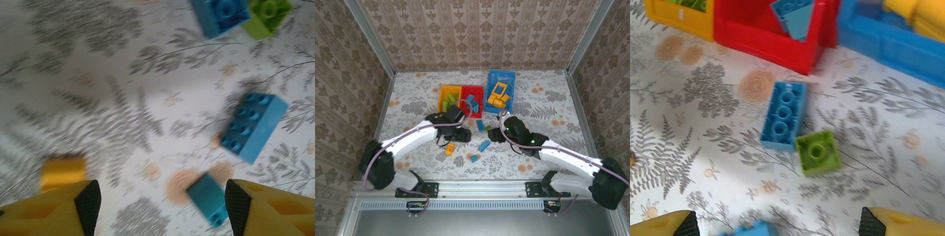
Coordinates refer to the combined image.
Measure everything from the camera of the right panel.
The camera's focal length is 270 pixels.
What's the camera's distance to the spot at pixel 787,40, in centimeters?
The camera is 25 cm from the spot at pixel 787,40.
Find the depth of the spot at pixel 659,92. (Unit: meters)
I'd estimate 0.32 m.
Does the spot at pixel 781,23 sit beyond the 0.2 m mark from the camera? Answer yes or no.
Yes.
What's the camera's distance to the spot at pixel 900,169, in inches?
9 in.
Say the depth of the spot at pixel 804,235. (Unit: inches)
It's 9 in away.
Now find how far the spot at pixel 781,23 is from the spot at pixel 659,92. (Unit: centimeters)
Roughly 17 cm in a straight line.
